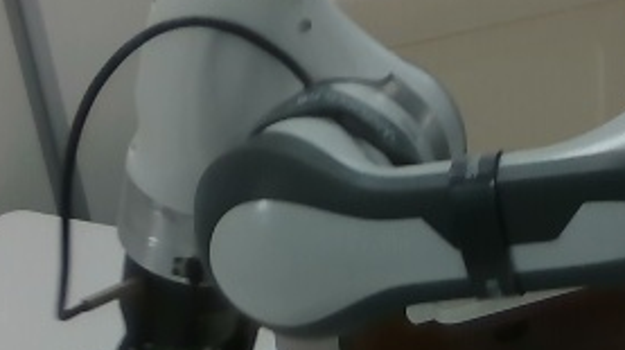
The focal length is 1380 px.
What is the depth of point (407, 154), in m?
0.68
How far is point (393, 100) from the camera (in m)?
0.69
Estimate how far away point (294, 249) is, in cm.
62.6
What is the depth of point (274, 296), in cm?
64.2
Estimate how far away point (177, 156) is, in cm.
72.9
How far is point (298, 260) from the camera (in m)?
0.63
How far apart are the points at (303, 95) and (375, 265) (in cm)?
11.9
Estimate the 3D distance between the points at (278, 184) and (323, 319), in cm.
7.0
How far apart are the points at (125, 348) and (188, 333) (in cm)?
4.8
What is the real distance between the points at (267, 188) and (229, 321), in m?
0.21
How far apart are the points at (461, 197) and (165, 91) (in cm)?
19.2
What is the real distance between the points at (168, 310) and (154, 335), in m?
0.02
